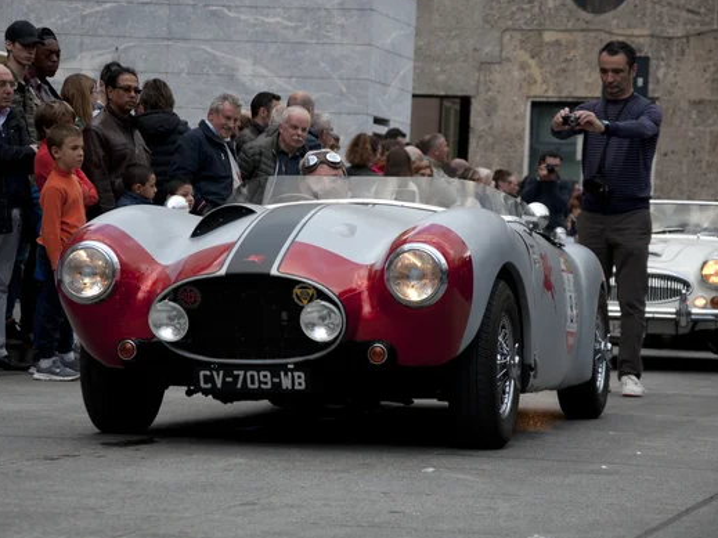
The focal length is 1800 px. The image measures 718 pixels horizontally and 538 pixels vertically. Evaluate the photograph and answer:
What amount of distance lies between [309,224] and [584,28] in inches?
994

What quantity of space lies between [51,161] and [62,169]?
0.34m

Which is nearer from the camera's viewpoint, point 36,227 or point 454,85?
point 36,227

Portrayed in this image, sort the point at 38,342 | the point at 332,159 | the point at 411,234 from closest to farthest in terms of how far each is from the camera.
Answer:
the point at 411,234 → the point at 332,159 → the point at 38,342

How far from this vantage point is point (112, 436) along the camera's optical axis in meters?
7.65

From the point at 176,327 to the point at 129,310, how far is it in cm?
22

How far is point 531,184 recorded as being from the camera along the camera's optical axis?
1941 centimetres

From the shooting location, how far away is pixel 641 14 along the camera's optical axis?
104 ft

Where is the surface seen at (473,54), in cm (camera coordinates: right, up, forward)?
(208, 388, 3262)

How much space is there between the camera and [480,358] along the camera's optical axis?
7294 millimetres

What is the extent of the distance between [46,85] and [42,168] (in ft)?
5.19

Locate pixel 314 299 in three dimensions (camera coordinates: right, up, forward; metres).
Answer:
(-0.17, -0.12, 7.10)

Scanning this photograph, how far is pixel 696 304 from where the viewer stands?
591 inches

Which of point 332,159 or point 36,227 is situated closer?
point 332,159

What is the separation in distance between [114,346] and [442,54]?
84.7 ft

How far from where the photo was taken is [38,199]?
455 inches

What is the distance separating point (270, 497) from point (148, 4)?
42.9 feet

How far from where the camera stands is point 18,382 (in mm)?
10620

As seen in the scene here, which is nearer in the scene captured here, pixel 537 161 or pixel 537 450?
pixel 537 450

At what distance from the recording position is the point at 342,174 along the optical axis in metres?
9.42

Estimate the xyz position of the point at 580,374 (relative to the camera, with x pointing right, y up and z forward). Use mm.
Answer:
(1134, -539, 9246)

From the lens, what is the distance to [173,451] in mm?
7075

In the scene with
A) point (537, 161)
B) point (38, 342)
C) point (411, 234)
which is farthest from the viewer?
point (537, 161)
